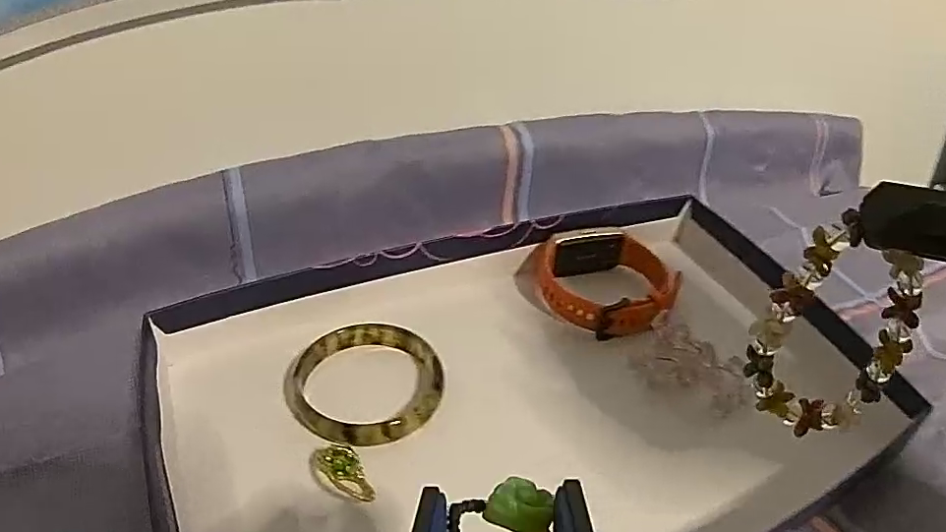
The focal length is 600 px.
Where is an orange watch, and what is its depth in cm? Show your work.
Pixel: (583, 250)
Opposite edges: (543, 244), (658, 315)
Apparent span = sqrt((658 - 543)^2 + (315 - 244)^2) = 135 px
Physical span ≈ 6.7 cm
Distance from the camera = focal length * physical span / apparent span = 600 * 6.7 / 135 = 29.8 cm
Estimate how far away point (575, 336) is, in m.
0.279
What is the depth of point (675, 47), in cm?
38.3
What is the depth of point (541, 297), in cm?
29.6
